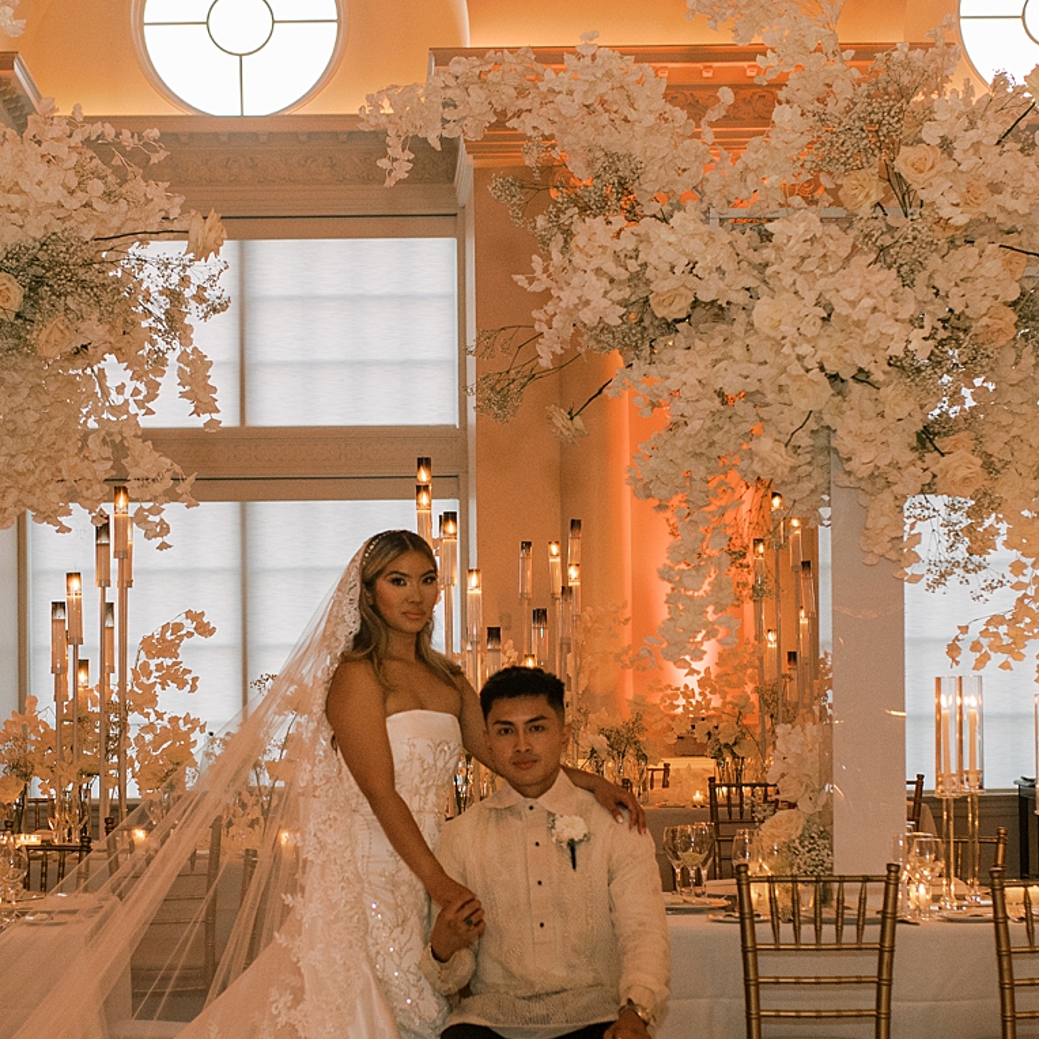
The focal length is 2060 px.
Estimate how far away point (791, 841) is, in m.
6.668
